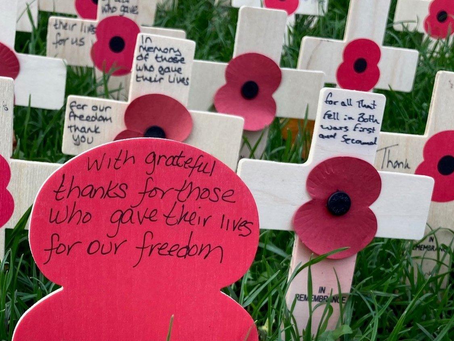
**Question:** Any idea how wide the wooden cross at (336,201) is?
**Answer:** roughly 2.9in

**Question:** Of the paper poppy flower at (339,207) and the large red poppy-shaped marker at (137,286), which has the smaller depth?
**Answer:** the large red poppy-shaped marker

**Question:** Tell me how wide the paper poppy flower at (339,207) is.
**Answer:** roughly 1.5in

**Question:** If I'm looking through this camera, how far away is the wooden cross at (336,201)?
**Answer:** roughly 16.6in

